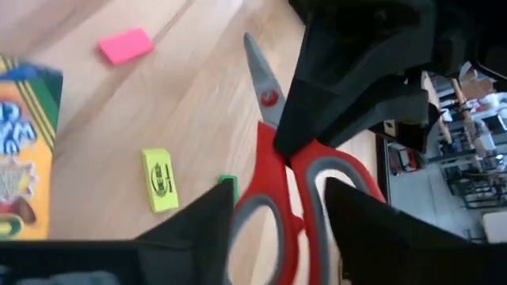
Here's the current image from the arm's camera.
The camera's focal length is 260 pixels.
[request] Which side edge of the image does the red-handled scissors manage to be nearer to than the yellow eraser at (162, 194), left or right?
1. right 2. left
[reply] 1. right
[request] If the photo were rotated 180 degrees, would the yellow eraser be to the right or left of the red-handled scissors?
1. right 2. left
[reply] 1. right
[request] Would a depth camera at this viewpoint give the red-handled scissors a lesser depth reading than the yellow eraser?
1. no 2. yes
[reply] 2. yes
[request] Does the yellow eraser fail to be nearer the camera than the red-handled scissors?
1. no 2. yes
[reply] 2. yes
